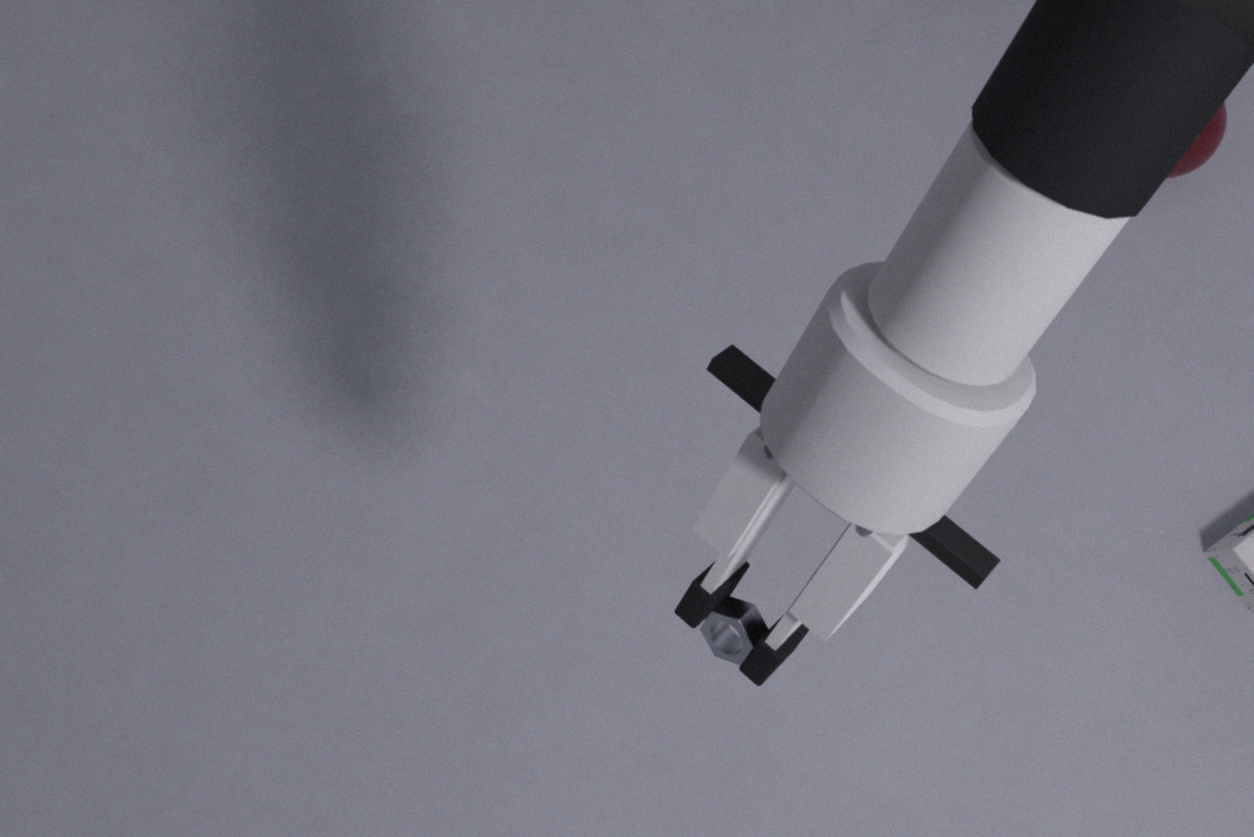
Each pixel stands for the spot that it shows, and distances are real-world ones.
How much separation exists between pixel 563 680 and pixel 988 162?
534 mm

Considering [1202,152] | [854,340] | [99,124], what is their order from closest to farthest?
[854,340], [1202,152], [99,124]

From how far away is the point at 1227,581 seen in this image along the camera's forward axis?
2.606 feet

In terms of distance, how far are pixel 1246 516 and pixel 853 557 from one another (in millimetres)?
511

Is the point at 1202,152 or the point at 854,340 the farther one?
the point at 1202,152

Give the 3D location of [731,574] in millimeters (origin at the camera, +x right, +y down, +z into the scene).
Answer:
(35, 52, 447)

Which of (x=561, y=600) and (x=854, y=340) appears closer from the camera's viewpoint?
(x=854, y=340)

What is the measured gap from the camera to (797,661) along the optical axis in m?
0.787

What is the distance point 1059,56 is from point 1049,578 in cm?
55.9

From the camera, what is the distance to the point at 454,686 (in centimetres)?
78.4

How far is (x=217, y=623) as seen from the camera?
0.790 metres

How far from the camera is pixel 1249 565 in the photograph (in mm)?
758

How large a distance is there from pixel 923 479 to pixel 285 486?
0.529 meters

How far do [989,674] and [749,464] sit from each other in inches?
17.56

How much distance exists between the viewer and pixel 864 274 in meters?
0.367

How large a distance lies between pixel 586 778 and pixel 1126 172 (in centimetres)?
56.3

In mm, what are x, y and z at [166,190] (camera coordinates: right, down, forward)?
(-285, -141, 832)

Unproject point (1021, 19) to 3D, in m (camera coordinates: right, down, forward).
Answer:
(0.250, -0.253, 0.852)

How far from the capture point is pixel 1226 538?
79.1cm

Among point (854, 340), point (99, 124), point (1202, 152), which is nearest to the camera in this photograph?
point (854, 340)

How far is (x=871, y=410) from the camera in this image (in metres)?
0.347

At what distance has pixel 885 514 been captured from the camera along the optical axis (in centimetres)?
36.5
